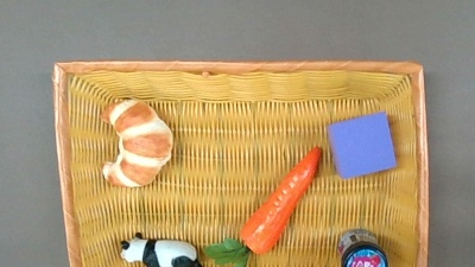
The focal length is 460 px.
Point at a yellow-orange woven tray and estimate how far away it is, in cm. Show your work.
Position in the image: (71, 194)
Edges: (62, 191), (428, 191)
Span in the image = 428 - 62 = 366 px
Physical span ≈ 39.8 cm
Depth = focal length * physical span / span in the image = 460 * 39.8 / 366 = 50.0 cm
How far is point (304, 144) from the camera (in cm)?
55.2
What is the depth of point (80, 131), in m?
0.517
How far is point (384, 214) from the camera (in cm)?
55.3
